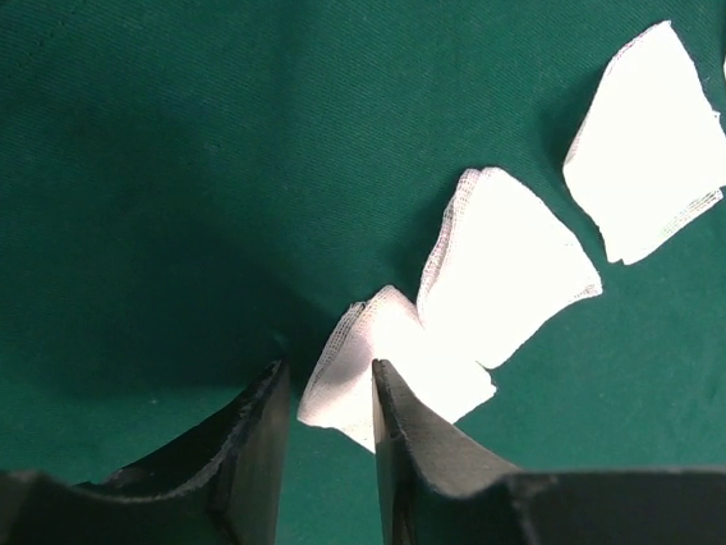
depth of pixel (x=101, y=51) (meters) = 0.093
pixel (x=30, y=242) depth (meters) = 0.105
direct distance pixel (x=30, y=242)–pixel (x=165, y=430) (meters) = 0.065
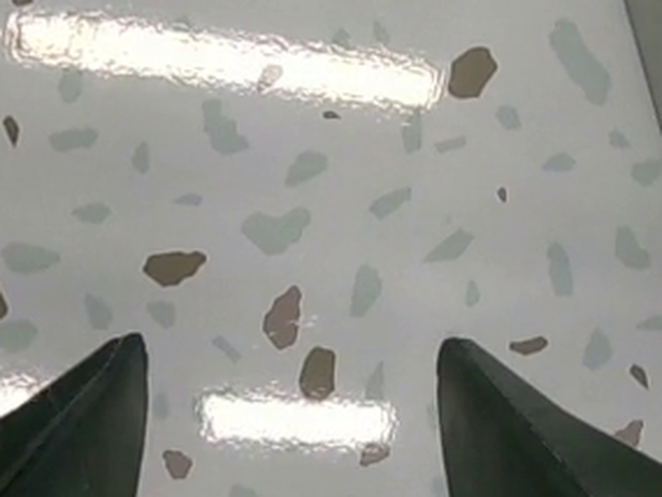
depth of pixel (x=526, y=191) (meters) = 0.313
pixel (x=196, y=47) depth (meters) = 0.283
direct distance pixel (x=270, y=117)–pixel (x=80, y=428) (meters) = 0.197
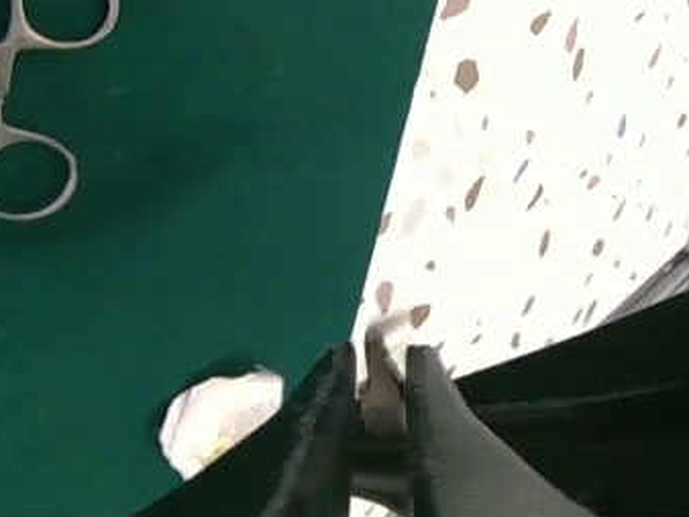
depth of pixel (x=665, y=414) (meters) = 0.146
pixel (x=651, y=90) depth (meters) = 0.536
direct distance pixel (x=665, y=414)–pixel (x=245, y=31) (meters) = 0.172
